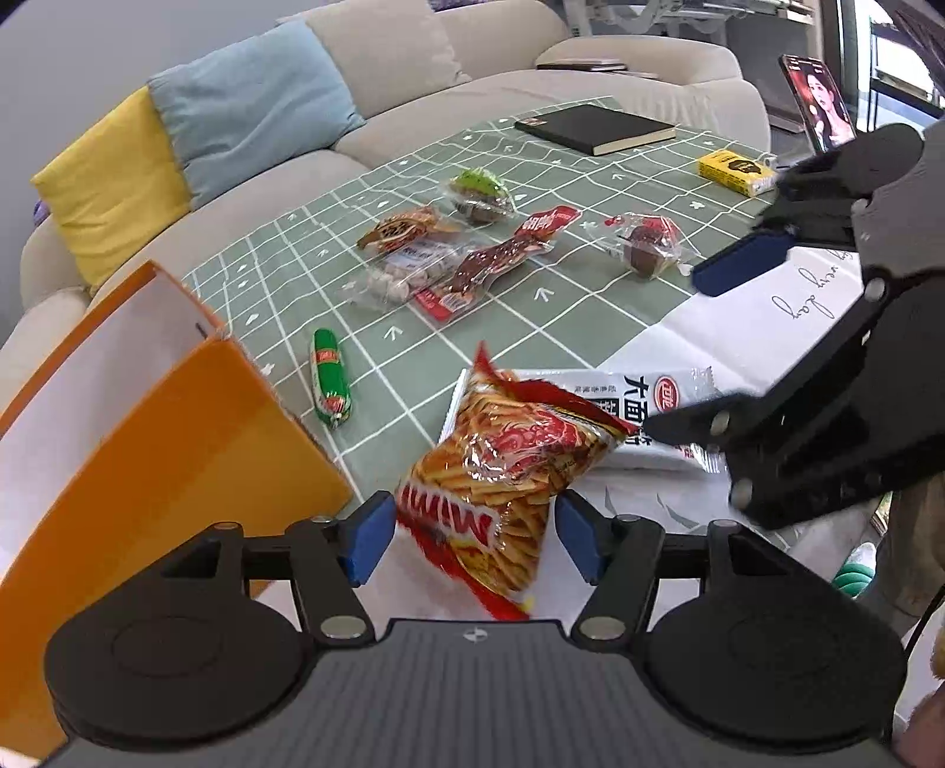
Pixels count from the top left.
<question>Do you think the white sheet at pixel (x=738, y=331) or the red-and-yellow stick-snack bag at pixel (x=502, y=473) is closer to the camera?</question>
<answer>red-and-yellow stick-snack bag</answer>
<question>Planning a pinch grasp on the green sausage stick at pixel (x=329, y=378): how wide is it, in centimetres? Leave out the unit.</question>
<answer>2.2</answer>
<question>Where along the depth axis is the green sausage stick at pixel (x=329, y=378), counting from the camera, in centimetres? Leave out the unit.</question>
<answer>25.4</answer>
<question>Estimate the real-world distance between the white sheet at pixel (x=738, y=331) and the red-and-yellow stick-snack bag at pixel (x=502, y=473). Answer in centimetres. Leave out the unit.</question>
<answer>19.4</answer>
